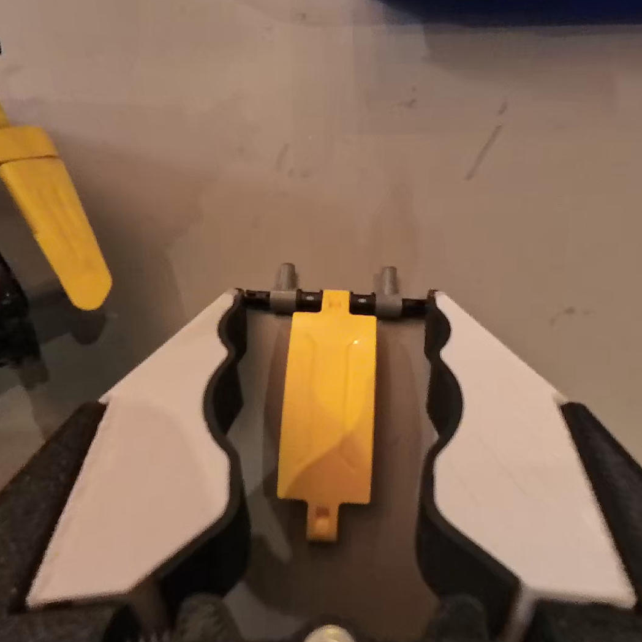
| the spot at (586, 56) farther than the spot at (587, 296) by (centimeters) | 3 |
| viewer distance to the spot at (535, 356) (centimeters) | 15 |
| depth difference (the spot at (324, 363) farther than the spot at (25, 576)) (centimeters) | 7 |
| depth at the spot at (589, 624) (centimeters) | 6 |
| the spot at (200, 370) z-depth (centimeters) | 10 |
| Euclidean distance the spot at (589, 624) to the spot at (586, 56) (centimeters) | 20 |
